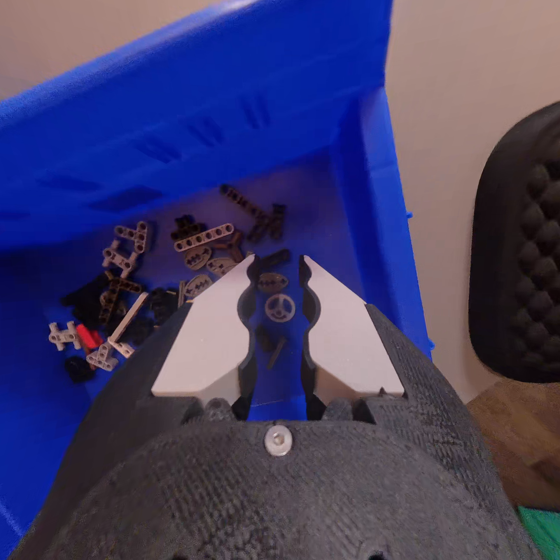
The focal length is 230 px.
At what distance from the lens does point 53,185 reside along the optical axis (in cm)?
10.5

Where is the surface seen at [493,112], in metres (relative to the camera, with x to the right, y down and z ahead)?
(0.130, -0.102, 0.143)

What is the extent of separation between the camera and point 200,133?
9.9 centimetres

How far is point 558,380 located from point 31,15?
1.407ft

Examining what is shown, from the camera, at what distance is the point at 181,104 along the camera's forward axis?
8.0 cm

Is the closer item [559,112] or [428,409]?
[428,409]

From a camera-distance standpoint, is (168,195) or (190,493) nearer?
(190,493)

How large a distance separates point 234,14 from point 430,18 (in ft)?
0.492

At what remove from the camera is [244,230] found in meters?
0.171

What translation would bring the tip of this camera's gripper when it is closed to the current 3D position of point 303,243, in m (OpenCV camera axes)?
(0.017, -0.012, 0.017)

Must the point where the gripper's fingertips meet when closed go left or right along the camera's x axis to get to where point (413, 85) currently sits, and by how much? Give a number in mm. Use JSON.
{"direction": "right", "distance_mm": 81}

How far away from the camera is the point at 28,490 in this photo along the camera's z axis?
0.166m

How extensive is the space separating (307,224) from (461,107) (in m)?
0.116

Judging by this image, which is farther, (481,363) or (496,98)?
(481,363)

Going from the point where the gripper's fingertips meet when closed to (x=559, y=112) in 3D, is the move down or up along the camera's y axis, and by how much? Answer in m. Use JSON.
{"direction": "up", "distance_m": 0.078}

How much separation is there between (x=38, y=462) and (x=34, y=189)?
0.202 meters

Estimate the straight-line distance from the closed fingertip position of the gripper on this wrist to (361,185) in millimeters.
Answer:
63

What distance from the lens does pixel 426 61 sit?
0.140 meters

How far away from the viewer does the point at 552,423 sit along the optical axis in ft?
3.336

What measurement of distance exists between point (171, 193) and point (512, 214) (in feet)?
0.695

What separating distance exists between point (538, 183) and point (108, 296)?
292mm

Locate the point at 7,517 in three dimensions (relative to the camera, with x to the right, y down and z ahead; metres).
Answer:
(-0.179, 0.156, 0.154)

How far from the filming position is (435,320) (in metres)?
0.178

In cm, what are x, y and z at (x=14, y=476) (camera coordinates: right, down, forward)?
(-18.3, 13.5, 16.2)

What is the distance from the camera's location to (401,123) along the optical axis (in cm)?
14.9

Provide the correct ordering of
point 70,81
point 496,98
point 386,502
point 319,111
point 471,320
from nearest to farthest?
point 386,502 → point 70,81 → point 319,111 → point 496,98 → point 471,320

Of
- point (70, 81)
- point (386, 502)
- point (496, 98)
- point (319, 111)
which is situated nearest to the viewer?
point (386, 502)
